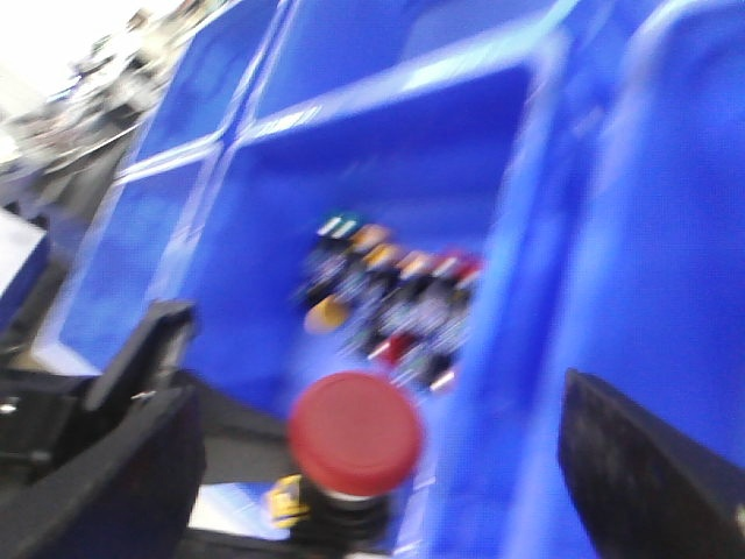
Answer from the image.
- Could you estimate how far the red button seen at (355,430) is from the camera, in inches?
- 6.1 in
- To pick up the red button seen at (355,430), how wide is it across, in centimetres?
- 3.7 cm
